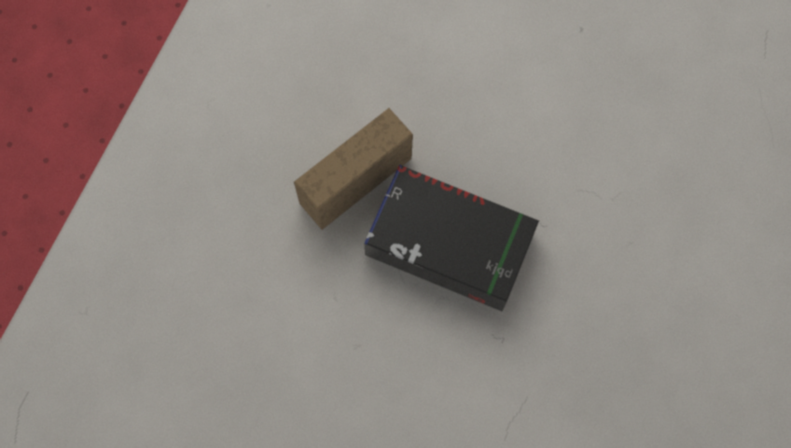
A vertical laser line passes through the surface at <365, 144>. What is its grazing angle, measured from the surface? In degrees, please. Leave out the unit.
90
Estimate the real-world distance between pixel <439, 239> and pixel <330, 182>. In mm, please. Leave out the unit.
61
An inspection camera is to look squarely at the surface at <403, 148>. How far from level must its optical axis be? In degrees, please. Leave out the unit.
0
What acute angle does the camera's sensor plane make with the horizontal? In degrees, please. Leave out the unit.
17
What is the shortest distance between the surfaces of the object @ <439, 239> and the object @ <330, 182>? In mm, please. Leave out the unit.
4
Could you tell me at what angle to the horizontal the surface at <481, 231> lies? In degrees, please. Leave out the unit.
0
